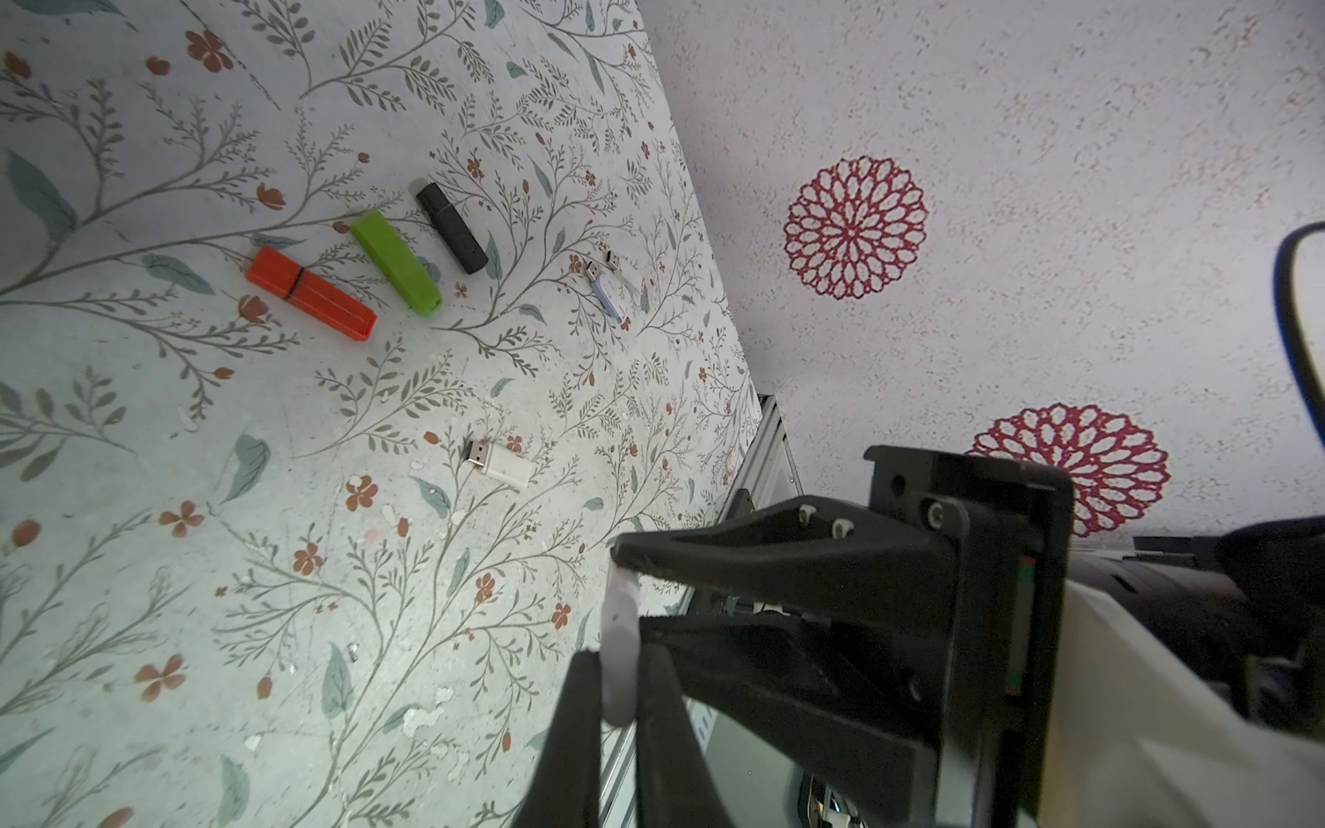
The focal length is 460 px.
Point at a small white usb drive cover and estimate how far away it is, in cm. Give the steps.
Position in the image: (499, 461)
Edges: (467, 450), (531, 476)
Span in the image = sqrt((531 - 467)^2 + (476 - 450)^2) = 69 px
True span ≈ 4.6 cm
Distance = focal length * true span / span in the image = 460 * 4.6 / 69 = 30.7 cm
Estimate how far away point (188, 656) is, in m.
0.18
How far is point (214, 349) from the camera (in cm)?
19.4
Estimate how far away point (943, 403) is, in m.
0.68
